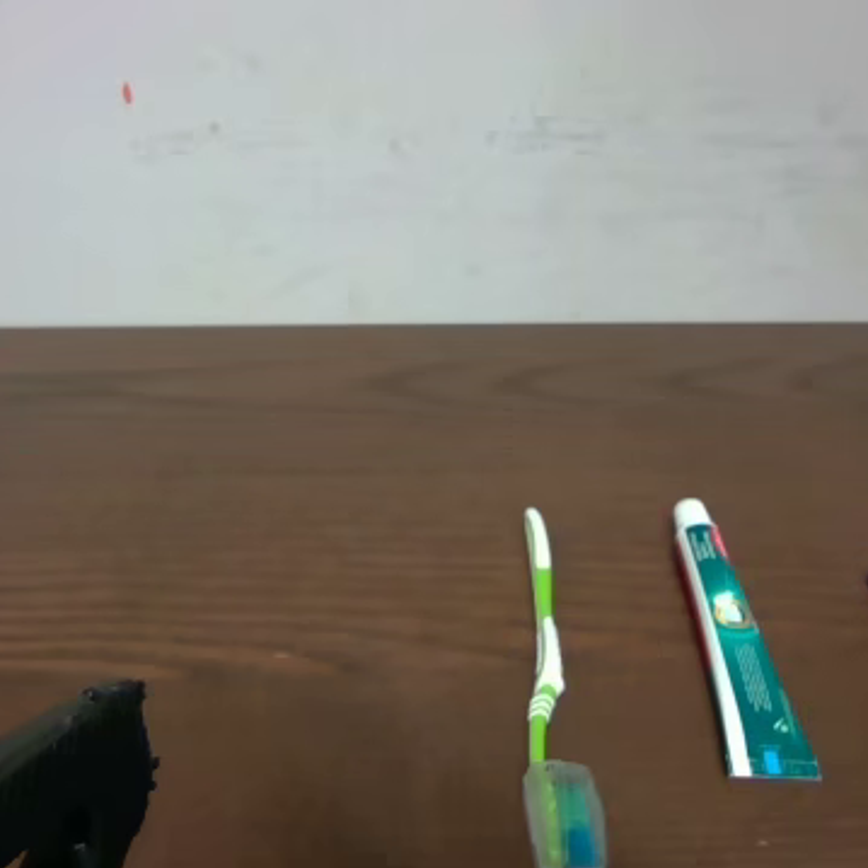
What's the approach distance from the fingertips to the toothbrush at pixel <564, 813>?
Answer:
About 10.2 centimeters.
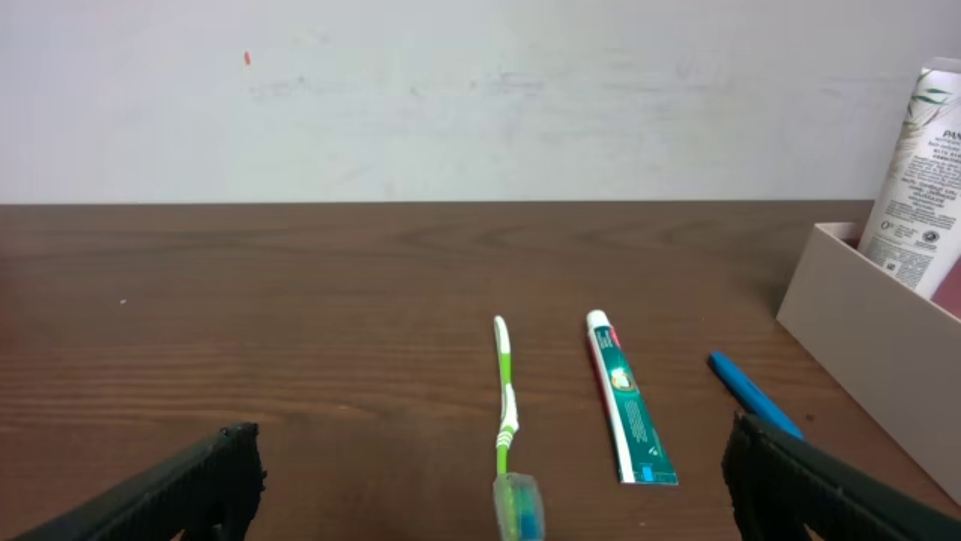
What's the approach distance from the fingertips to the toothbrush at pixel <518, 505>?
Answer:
About 10.2 centimeters.
